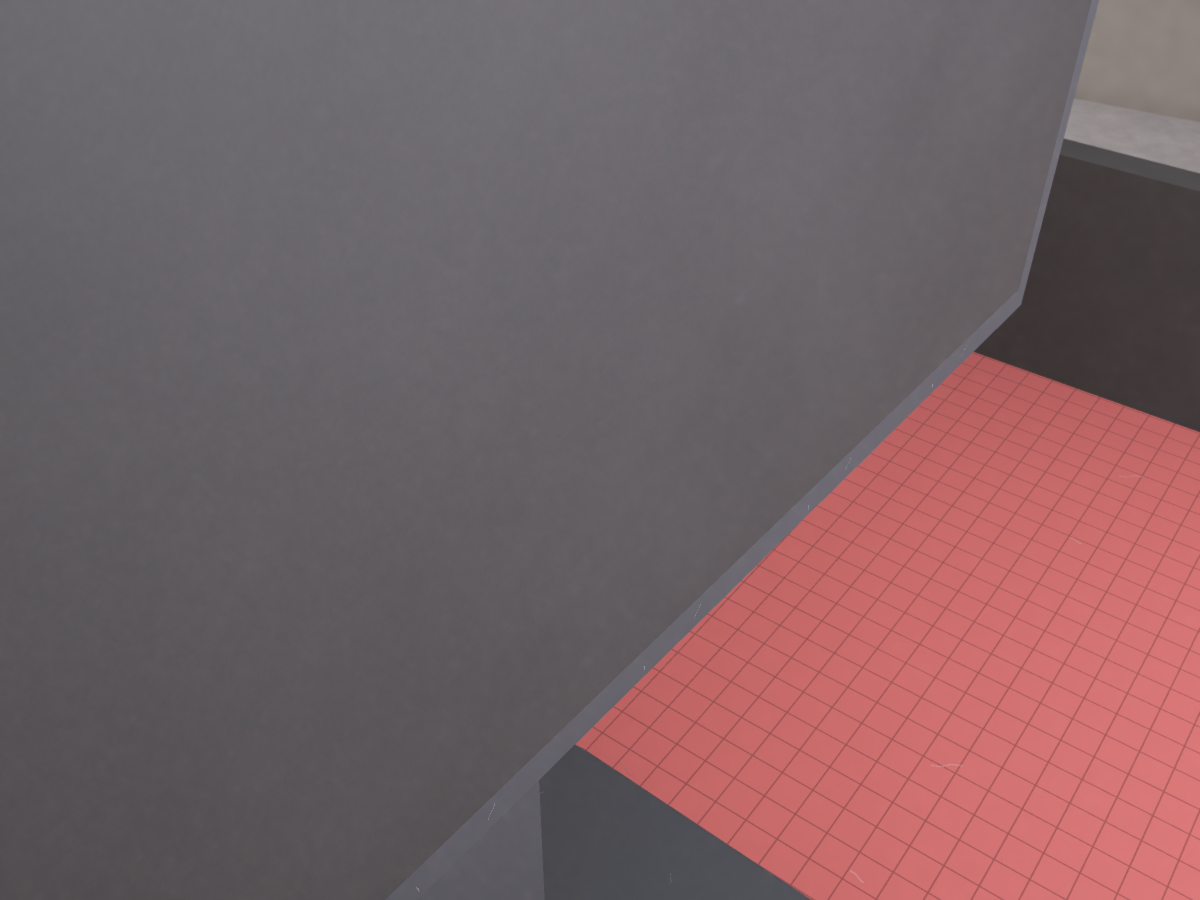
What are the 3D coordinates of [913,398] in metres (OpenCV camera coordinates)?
(0.102, -0.017, 0.390)

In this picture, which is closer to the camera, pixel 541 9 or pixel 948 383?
pixel 541 9

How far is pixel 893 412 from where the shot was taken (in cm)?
37.9

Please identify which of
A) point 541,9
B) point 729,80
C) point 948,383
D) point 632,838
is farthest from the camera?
point 948,383

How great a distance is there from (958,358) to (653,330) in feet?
0.679

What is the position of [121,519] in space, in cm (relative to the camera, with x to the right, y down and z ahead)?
(-6.1, 0.9, 15.1)

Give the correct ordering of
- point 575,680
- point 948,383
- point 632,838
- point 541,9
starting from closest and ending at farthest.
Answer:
point 541,9, point 575,680, point 632,838, point 948,383

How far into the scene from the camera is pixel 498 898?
31.2 centimetres

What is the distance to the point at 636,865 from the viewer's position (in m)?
0.409

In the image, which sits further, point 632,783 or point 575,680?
point 632,783

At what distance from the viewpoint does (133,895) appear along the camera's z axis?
0.182 meters

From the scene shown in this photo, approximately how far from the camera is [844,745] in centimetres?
46.2

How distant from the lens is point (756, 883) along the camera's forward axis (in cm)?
40.4

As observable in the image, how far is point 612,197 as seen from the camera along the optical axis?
20.9 cm

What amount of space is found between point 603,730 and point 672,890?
7.9 centimetres

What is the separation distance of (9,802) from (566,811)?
29.1 centimetres

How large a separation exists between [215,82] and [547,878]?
0.328 meters

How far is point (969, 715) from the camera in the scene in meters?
0.473

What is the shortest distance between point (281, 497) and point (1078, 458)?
0.515 meters

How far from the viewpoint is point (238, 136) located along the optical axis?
0.468 feet

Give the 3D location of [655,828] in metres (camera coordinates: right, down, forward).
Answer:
(0.020, 0.133, 0.421)

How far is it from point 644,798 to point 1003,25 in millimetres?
279

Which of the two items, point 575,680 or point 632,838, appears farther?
point 632,838
